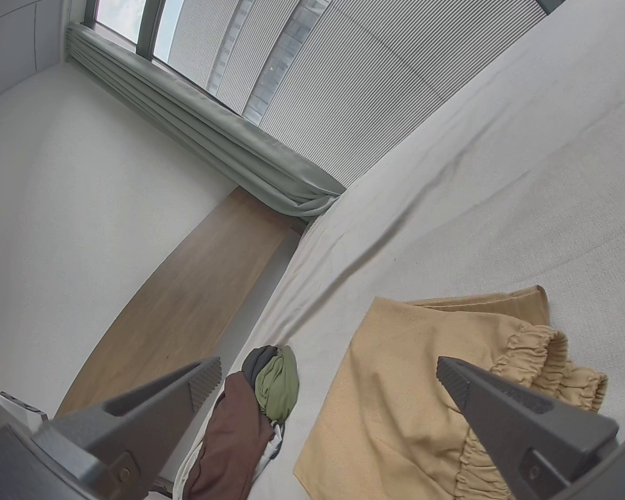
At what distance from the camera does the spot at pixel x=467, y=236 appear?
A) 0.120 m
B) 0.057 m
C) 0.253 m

C

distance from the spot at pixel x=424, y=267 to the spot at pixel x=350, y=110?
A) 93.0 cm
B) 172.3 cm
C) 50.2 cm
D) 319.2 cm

A

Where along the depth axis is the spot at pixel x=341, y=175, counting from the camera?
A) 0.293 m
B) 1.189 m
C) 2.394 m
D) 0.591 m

B

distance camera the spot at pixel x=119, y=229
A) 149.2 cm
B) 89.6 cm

B

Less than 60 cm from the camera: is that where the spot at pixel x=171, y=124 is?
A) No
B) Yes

A

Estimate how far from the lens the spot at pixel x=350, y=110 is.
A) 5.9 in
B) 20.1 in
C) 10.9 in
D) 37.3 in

D

